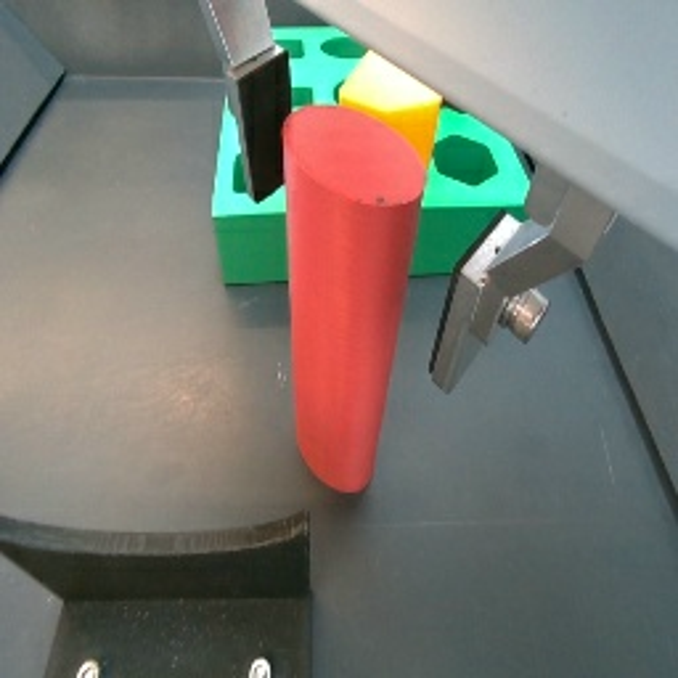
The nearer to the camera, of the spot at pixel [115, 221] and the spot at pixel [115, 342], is the spot at pixel [115, 342].
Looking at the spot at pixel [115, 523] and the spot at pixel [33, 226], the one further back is the spot at pixel [33, 226].
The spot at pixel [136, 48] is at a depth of 45.0 centimeters.
